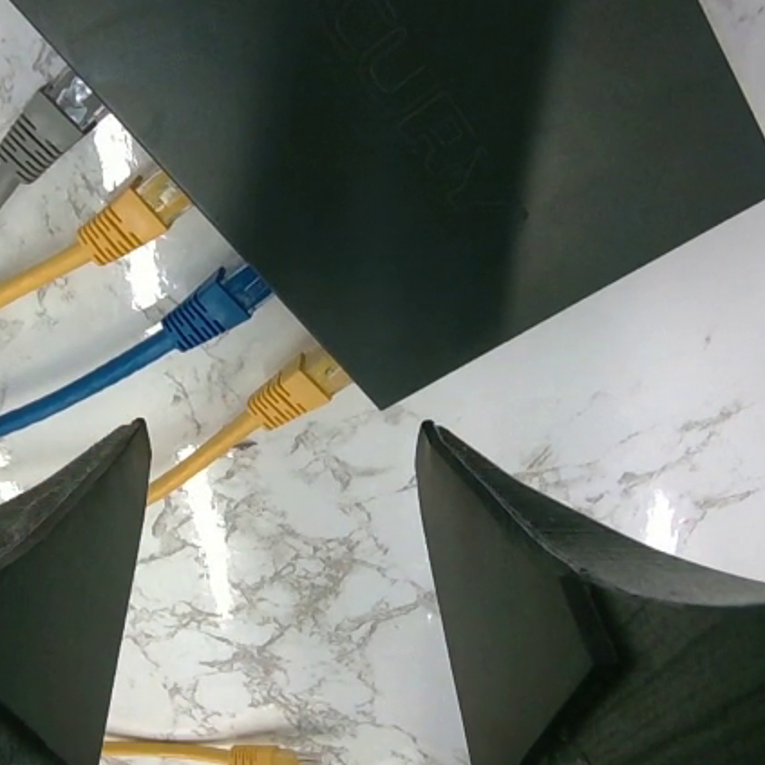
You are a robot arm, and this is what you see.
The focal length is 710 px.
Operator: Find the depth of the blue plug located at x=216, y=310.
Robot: about 17.8 cm
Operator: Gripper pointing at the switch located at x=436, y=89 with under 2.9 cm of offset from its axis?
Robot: nope
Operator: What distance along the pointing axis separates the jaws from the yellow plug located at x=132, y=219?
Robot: about 4.9 cm
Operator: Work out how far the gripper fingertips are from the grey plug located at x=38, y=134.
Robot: about 8.7 cm
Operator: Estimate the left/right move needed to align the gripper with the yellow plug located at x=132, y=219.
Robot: left by 3.4 cm
